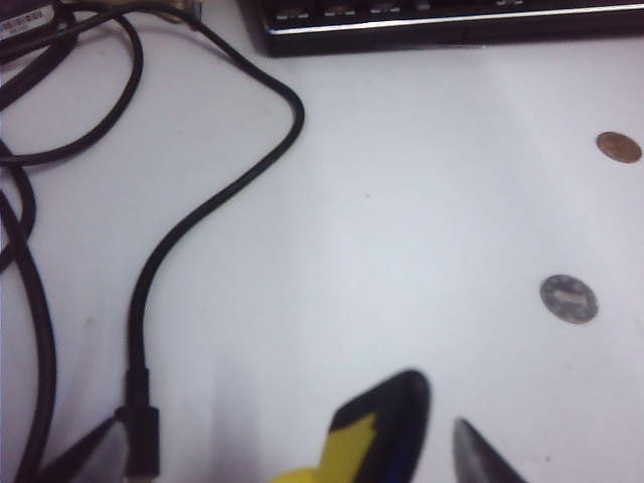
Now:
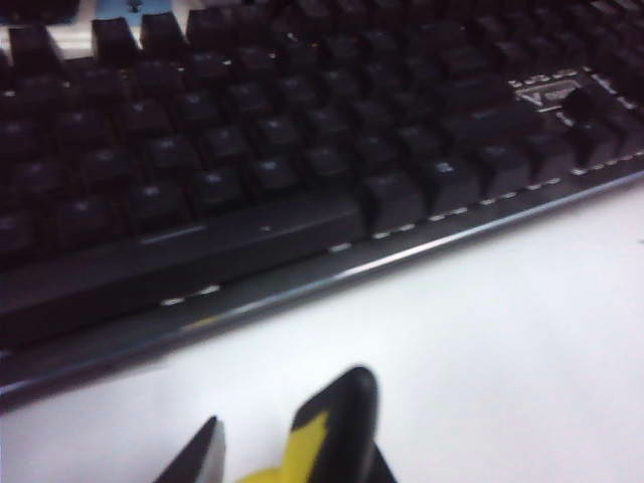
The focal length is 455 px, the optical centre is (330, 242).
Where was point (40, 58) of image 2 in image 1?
out of view
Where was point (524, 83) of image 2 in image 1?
out of view
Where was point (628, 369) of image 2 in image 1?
out of view
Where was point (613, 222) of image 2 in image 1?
out of view
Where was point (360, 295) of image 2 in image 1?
[590, 44]
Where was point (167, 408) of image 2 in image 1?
[493, 63]
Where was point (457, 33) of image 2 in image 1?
out of view
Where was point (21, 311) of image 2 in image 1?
out of view
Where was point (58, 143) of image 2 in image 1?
out of view
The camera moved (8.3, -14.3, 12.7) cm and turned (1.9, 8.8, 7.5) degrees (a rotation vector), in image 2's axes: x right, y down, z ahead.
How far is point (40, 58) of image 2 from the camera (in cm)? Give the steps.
Same point in image 1: out of view, so can't triangulate
Depth by eye ≈ 16.2 cm
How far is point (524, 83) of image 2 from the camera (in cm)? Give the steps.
Same point in image 1: out of view, so can't triangulate
Depth by eye ≈ 20.8 cm
